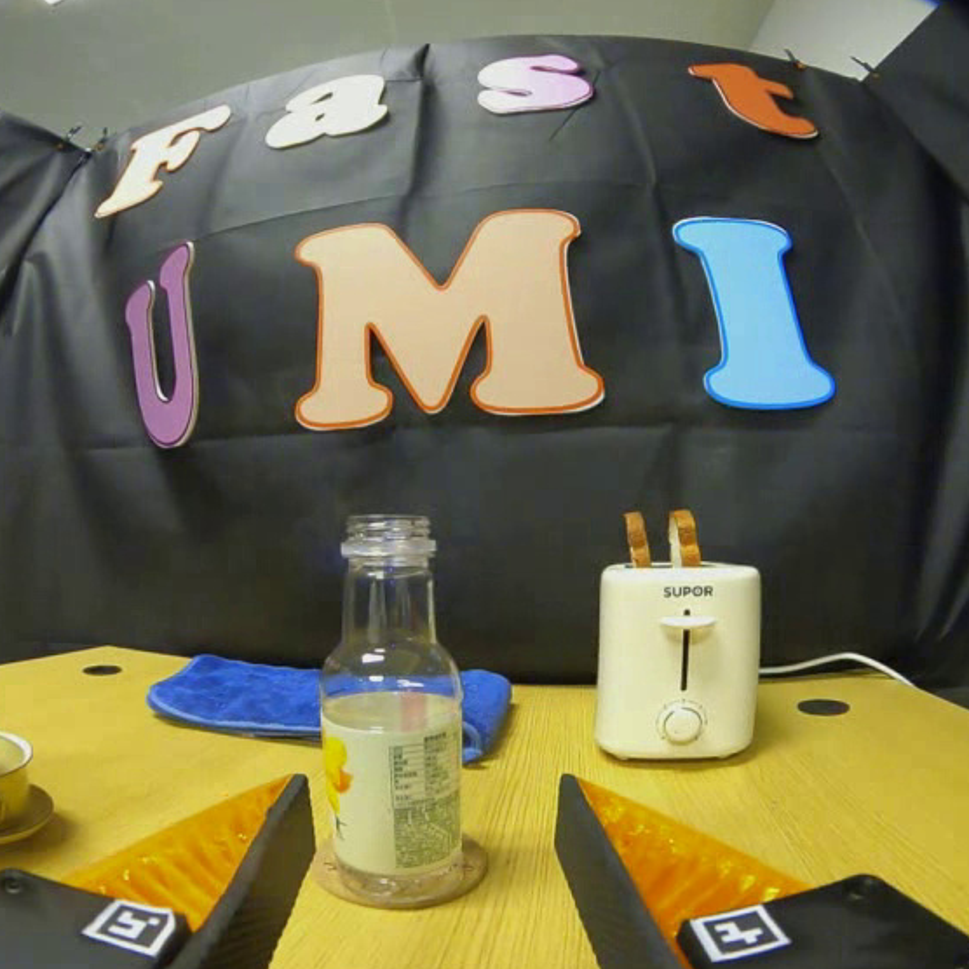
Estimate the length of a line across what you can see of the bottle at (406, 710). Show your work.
Actual size ≈ 5.1 cm
Edges: (321, 711), (459, 710)
Size in pixels = √((459 - 321)² + (711 - 710)²) = 138 px
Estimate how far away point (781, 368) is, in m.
0.50
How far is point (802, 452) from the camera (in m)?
0.50
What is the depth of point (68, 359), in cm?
79.3
